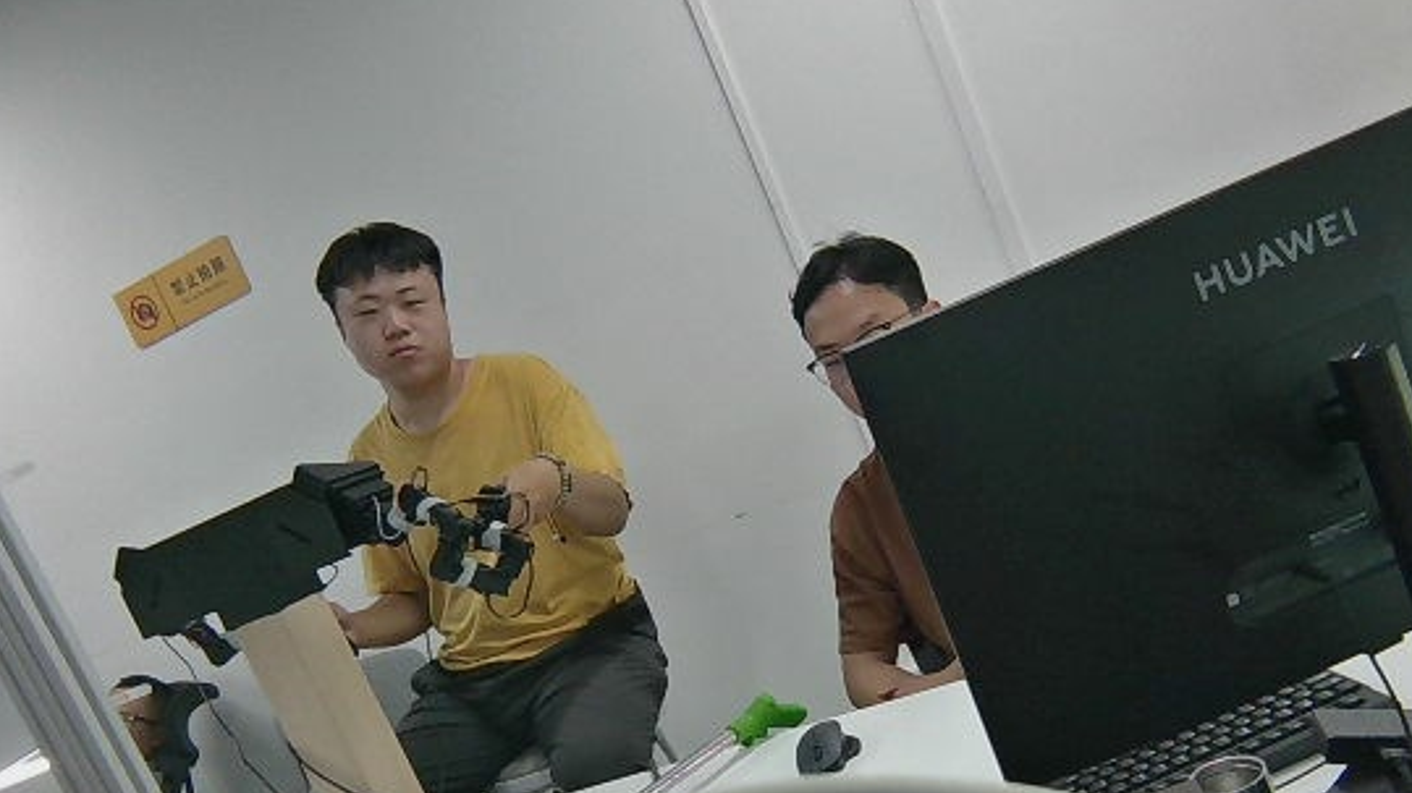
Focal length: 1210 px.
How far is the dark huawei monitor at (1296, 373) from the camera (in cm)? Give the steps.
Actual span: about 31.7 cm
Endpoints: (1219, 192), (1407, 630)
Span in the image = sqrt((1407 - 1219)^2 + (630 - 192)^2) = 477 px
Distance = focal length * actual span / span in the image = 1210 * 31.7 / 477 = 80.4 cm
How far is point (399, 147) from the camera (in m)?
2.77
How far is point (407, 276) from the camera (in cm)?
198.0
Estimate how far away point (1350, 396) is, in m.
0.70
